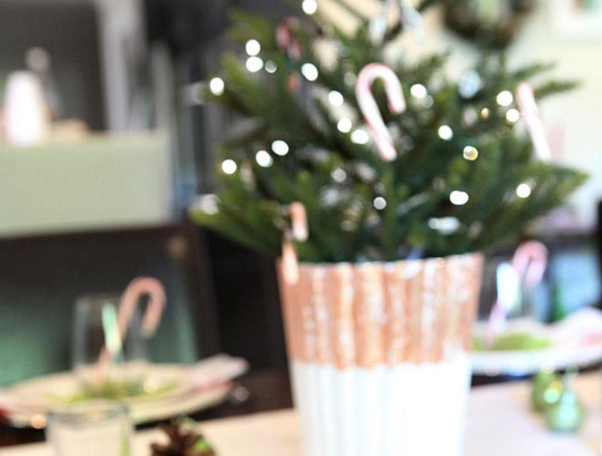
From the viewpoint of this photo, the small green bauble at column 565, row 413 is 132 cm away.
Measured from the camera, the drinking glass at column 106, row 338 is 152 cm away.
The distance from the camera to point column 211, row 388 is 150 cm.
The picture puts point column 4, row 320 at a depth of 175 cm.
From the viewpoint of this photo, point column 83, row 378 is 151 cm away.
The depth of point column 445, row 330 is 116 cm.
Measured point to point, point column 4, row 320 and the small green bauble at column 565, row 413 are 79 cm apart.
